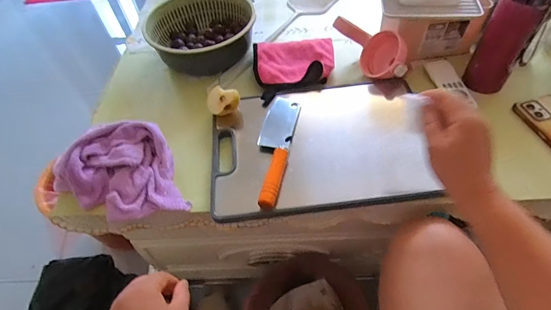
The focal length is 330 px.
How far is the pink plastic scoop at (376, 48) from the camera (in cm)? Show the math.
Edges: (332, 26), (406, 47)
Real size ≈ 14.4 cm
Size in pixels = √((406 - 332)² + (47 - 26)²) = 77 px
Depth = focal length · real size / size in pixels = 330 · 14.4 / 77 = 61.7 cm
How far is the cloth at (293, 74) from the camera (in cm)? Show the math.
Edges: (252, 67), (334, 67)
Real size ≈ 15.9 cm
Size in pixels = 334 - 252 = 82 px
Depth = focal length · real size / size in pixels = 330 · 15.9 / 82 = 64.0 cm
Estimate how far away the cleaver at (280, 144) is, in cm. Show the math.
Edges: (287, 98), (261, 209)
Real size ≈ 17.7 cm
Size in pixels = √((287 - 261)² + (209 - 98)²) = 114 px
Depth = focal length · real size / size in pixels = 330 · 17.7 / 114 = 51.2 cm
